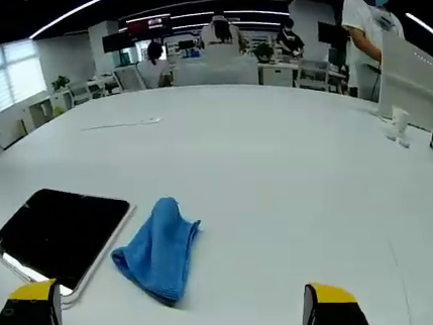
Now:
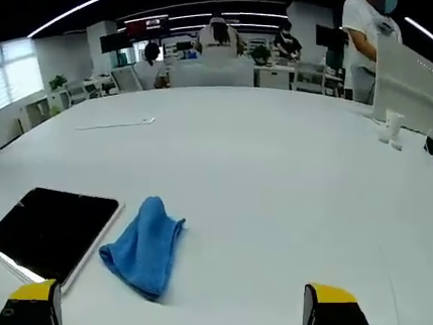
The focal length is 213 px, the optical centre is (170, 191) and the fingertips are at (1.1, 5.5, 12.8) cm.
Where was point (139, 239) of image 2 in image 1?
[154, 242]
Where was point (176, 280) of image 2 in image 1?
[193, 284]
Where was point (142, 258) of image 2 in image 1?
[158, 262]
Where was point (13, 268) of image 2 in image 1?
[18, 271]
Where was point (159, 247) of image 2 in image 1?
[175, 250]
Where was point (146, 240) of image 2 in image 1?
[160, 242]
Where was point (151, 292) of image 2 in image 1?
[168, 297]
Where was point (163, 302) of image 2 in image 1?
[180, 307]
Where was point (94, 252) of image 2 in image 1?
[106, 256]
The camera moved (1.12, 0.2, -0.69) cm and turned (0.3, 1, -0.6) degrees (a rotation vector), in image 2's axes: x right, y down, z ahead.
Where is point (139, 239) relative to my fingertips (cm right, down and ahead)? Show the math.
In image 1: (154, 242)
Lens distortion: small
Without the rotation = (154, 242) rotated by (-0.3, -1, 0.6) degrees = (150, 243)
Parallax in x = 150 - 139 = 11 px
Pixels from centre = 150 - 170 = -20 px
Depth = (focal length * move right - pixels from centre * move ahead) / parallax = (213 * 1.12 - (-20) * (-0.69)) / 11 = (238.56 - 13.8) / 11 = 224.76 / 11 = 20.4 cm
Right of the camera ≈ -3.1 cm
Down from the camera ≈ 4.8 cm
Offset = (right, down, depth) - fingertips = (-3.1, 4.8, 20.4) - (1.1, 5.5, 12.8) = (-4.2, -0.7, 7.6) cm
If I closed now, would that point be between the fingertips? no
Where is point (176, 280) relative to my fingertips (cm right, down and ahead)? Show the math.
In image 1: (193, 284)
Lens distortion: too large to triangulate
Estimated depth ≈ 19.0 cm
Right of the camera ≈ 0.5 cm
Down from the camera ≈ 8.5 cm
Offset = (right, down, depth) - fingertips = (0.5, 8.5, 19.0) - (1.1, 5.5, 12.8) = (-0.6, 3.0, 6.2) cm
If I closed now, would that point be between the fingertips? no
